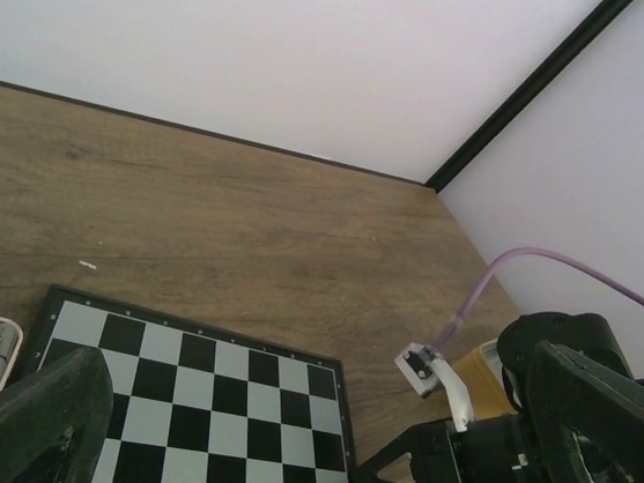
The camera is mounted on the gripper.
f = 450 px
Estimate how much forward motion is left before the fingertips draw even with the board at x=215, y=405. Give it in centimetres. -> 19.0
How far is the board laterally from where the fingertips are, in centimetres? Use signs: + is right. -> -8.2
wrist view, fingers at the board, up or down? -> down
